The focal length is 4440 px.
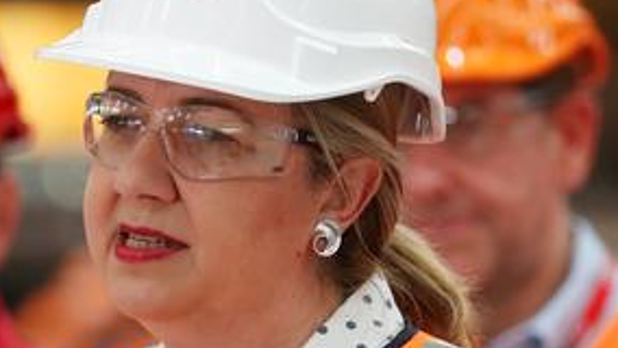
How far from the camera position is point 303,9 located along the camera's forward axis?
4.96 m

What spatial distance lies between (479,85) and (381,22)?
2955 mm

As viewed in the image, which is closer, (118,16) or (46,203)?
(118,16)

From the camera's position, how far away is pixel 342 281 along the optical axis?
5.19 meters

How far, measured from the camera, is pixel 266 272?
5.02 meters

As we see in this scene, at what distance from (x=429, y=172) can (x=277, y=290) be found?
9.35 ft

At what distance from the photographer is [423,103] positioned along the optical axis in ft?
17.3

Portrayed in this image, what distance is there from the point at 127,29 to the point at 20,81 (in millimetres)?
24015

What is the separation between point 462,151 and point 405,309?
2566mm

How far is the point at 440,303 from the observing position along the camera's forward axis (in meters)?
5.40

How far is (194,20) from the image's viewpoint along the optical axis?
16.3 feet

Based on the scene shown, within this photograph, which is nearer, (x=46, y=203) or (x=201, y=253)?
(x=201, y=253)

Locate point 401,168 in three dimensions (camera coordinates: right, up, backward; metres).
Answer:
(0.11, 0.01, -5.18)

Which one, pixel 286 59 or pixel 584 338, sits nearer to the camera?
pixel 286 59

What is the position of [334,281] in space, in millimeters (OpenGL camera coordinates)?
(29, -126, -5182)

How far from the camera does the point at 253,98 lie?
4885 mm

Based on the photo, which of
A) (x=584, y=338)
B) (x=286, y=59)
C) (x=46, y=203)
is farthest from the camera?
(x=46, y=203)

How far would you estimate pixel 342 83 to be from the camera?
4.88m

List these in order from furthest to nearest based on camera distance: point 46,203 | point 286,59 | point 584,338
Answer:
point 46,203, point 584,338, point 286,59

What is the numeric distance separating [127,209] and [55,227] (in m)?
18.6

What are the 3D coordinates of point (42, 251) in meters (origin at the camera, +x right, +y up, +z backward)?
(-1.37, -0.40, -22.78)

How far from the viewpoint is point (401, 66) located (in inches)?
197

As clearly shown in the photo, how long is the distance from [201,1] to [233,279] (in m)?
0.31
